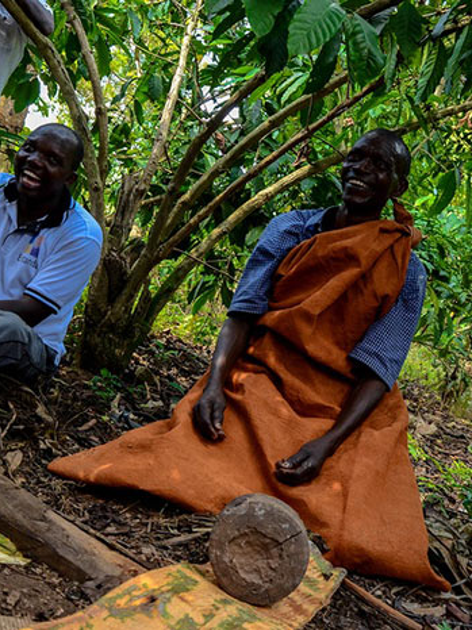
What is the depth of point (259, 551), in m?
1.682
